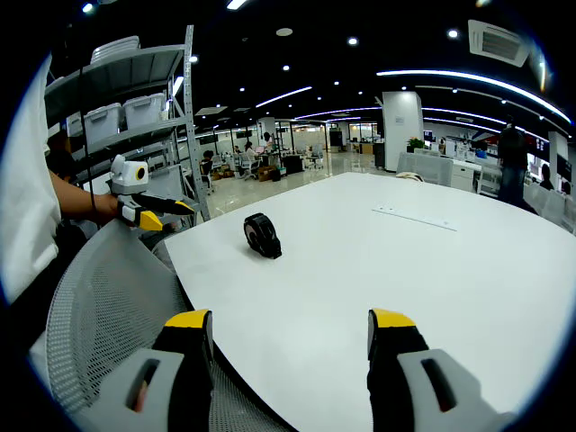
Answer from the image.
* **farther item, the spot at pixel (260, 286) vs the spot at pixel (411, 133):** The spot at pixel (411, 133).
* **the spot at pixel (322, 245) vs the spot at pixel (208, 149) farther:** The spot at pixel (208, 149).
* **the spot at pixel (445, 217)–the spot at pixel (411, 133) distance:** 507.8 cm.
